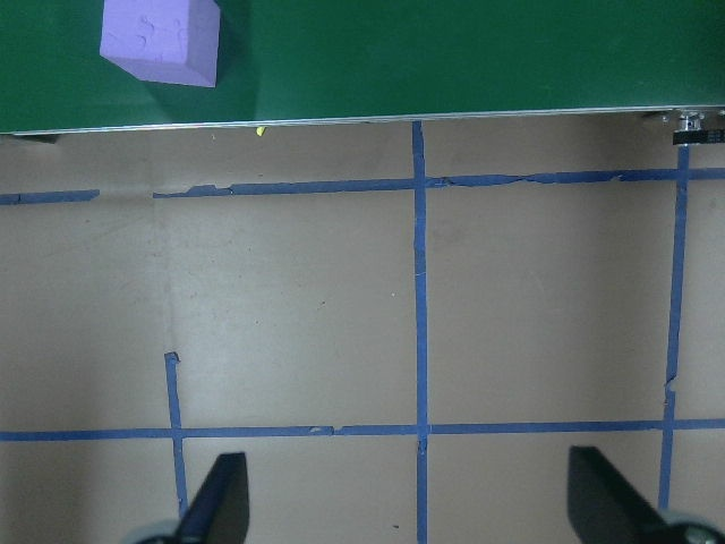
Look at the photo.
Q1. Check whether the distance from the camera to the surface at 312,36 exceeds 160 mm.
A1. yes

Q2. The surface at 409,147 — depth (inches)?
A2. 18.9 in

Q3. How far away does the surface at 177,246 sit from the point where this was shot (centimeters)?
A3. 50.1 cm

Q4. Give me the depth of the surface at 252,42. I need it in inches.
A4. 15.8 in

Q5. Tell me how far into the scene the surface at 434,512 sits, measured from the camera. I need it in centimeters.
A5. 53.1 cm

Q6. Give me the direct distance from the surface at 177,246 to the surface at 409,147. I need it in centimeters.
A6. 23.9 cm

